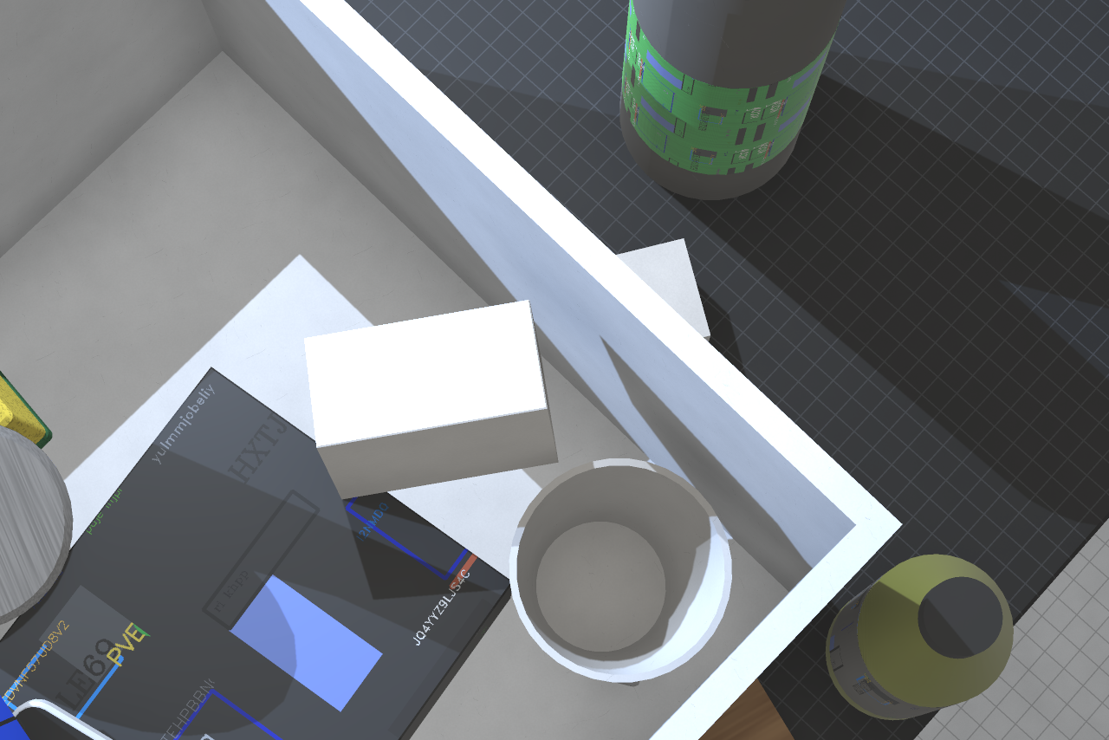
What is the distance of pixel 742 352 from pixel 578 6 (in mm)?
190

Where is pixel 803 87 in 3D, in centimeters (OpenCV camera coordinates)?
(10.6, -11.9, 88.8)

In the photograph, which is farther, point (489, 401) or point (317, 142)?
point (317, 142)

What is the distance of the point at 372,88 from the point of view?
817mm

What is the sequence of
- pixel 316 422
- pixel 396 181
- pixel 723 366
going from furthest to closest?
pixel 396 181 > pixel 316 422 > pixel 723 366

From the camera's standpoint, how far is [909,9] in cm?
102.8

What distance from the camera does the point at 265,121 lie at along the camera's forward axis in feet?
3.319

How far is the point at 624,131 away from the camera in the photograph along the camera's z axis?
1.004 metres

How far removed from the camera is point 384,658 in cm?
85.0

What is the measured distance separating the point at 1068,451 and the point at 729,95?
255 mm

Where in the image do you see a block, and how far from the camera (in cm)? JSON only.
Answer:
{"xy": [431, 399], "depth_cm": 81.4}

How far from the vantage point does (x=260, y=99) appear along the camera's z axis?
3.327 feet

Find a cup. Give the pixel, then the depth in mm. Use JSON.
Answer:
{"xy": [620, 570], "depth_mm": 928}

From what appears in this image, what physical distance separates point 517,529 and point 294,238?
22.6cm

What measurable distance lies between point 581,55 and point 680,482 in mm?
262

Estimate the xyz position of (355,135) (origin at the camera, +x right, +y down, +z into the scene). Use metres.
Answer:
(-0.087, -0.103, 0.920)

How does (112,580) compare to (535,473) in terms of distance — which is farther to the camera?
(535,473)

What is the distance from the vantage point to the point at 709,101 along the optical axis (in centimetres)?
87.4

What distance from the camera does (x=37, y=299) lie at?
0.992m
